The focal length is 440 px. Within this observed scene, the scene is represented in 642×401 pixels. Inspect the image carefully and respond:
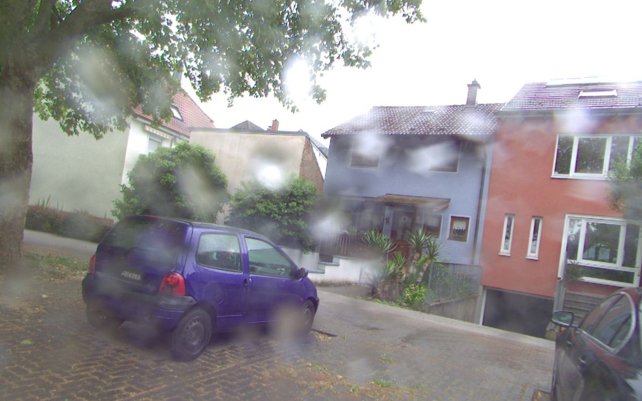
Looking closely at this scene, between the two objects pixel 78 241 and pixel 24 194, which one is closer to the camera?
pixel 24 194

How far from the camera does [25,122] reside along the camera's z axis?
7.97 m

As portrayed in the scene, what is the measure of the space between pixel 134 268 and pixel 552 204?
47.7 feet

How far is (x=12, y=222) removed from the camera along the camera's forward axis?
790cm

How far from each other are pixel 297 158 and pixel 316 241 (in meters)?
4.27

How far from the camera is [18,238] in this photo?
8.03 m

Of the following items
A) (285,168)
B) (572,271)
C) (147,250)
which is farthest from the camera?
(285,168)

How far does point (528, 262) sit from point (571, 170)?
10.8 ft

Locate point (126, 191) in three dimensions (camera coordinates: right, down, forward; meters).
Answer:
(-9.63, -0.43, 21.68)

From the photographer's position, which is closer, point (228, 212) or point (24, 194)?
point (24, 194)

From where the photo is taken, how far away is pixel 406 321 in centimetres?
868

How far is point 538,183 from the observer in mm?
15578

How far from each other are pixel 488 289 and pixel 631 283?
4.26 m

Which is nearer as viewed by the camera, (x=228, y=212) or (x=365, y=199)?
(x=365, y=199)

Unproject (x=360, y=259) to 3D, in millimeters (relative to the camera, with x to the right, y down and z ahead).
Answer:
(1599, 2312, 17892)

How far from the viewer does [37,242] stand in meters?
13.7

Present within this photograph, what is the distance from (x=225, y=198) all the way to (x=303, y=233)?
3.81 meters

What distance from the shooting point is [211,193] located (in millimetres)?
18239

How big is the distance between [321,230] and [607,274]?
10.7 metres

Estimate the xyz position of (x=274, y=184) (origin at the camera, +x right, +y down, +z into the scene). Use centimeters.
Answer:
(-199, -66, 1892)

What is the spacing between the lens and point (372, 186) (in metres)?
18.7

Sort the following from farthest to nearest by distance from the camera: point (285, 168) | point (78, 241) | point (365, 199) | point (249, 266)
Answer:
1. point (285, 168)
2. point (365, 199)
3. point (78, 241)
4. point (249, 266)

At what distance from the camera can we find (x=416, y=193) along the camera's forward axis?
58.1 ft
